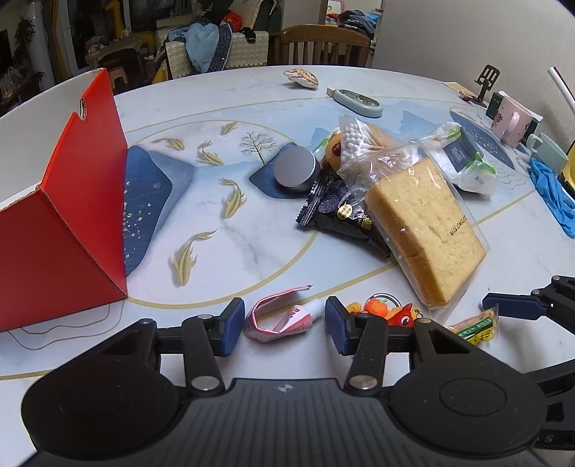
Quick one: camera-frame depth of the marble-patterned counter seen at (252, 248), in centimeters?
20.2
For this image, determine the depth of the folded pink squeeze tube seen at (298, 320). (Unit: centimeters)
15.2
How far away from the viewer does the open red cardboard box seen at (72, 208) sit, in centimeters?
11.0
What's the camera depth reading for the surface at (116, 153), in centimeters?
22.0
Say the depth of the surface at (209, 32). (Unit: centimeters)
124.7
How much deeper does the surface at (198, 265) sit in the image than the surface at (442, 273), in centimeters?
2.5
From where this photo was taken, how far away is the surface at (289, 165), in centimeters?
23.2
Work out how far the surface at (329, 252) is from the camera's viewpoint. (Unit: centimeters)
20.5
